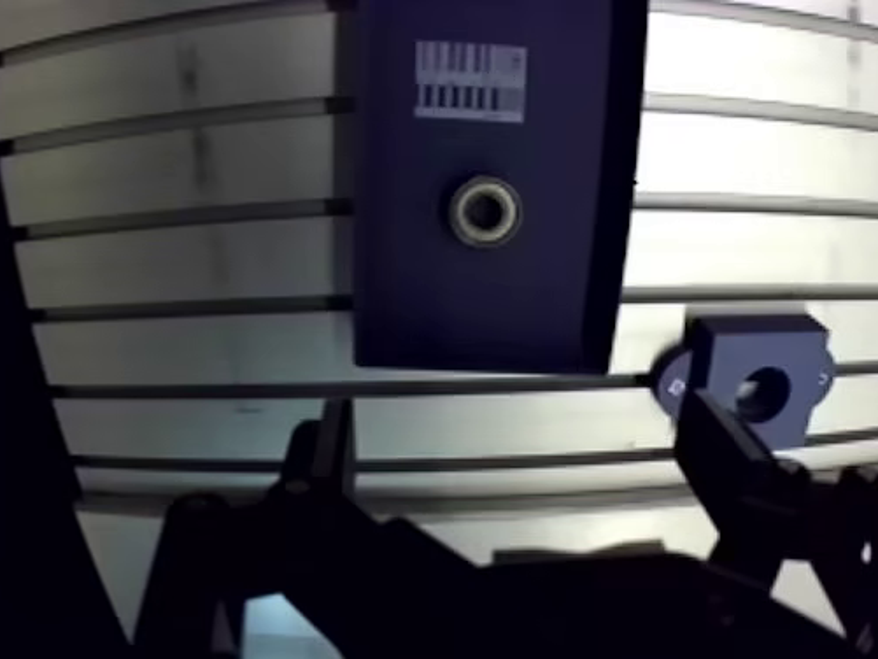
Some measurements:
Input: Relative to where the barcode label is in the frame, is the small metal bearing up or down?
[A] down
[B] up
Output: [A]
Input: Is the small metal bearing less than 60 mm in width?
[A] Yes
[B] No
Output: [A]
